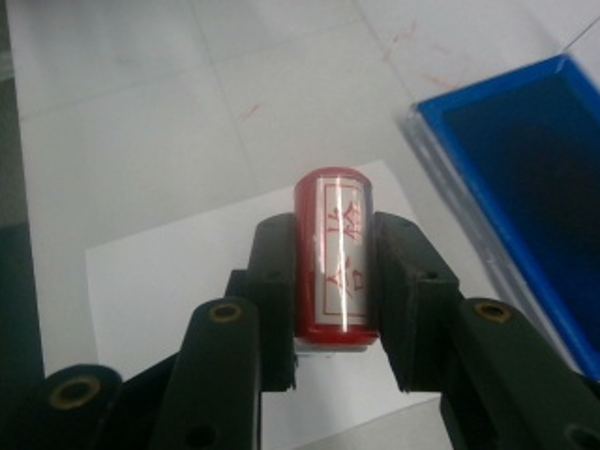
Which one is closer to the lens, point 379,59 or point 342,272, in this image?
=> Point 342,272.
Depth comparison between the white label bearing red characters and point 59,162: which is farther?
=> Point 59,162.
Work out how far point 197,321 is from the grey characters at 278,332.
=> Not in frame.
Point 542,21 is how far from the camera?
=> Approximately 23.1 centimeters.
